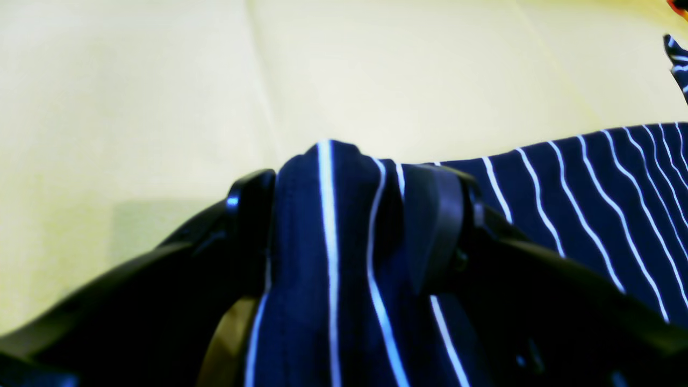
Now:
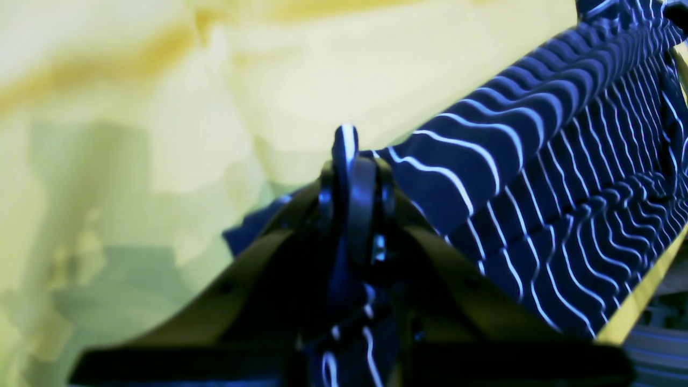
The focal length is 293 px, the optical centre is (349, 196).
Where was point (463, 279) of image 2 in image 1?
on the gripper
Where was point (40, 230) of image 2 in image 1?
out of view
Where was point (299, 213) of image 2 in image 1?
on the gripper
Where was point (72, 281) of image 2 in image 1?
out of view
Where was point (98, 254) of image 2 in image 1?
out of view
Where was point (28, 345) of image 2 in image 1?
out of view
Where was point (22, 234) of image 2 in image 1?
out of view
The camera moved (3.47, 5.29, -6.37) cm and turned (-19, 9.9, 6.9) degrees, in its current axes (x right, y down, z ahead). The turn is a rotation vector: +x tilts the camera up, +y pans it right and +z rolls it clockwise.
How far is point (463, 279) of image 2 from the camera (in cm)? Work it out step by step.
Same point in image 1: it moves with the camera, so can't triangulate
Estimated depth ≈ 6.5 cm
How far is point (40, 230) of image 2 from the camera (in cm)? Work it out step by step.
Same point in image 1: out of view, so can't triangulate
Estimated depth ≈ 12.5 cm
